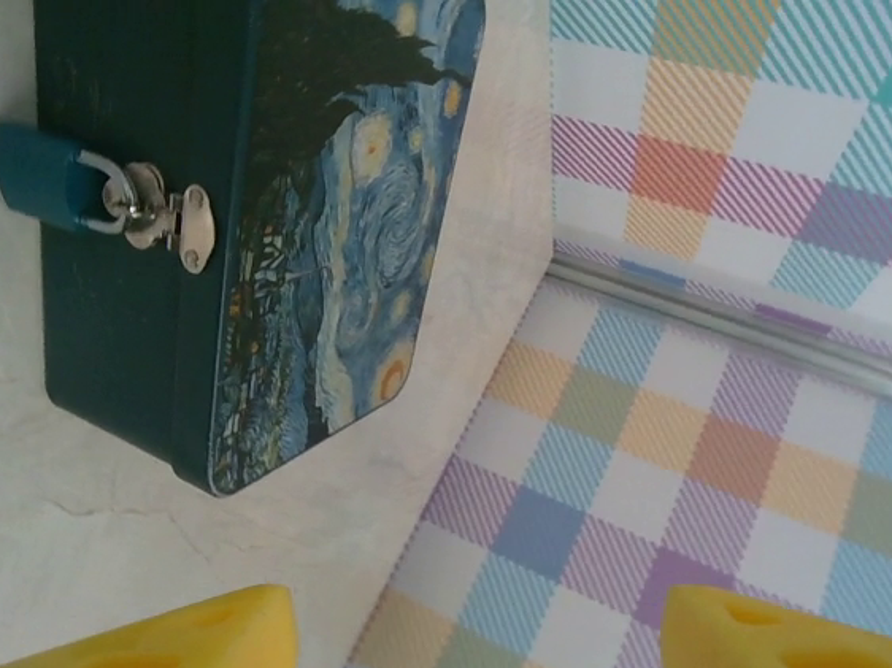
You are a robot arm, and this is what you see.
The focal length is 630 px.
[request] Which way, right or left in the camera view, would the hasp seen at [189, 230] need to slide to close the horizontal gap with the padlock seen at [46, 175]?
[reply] left
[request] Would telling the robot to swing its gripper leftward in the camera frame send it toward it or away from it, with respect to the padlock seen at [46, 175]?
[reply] toward it
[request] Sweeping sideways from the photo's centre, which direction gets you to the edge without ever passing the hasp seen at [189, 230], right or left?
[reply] right
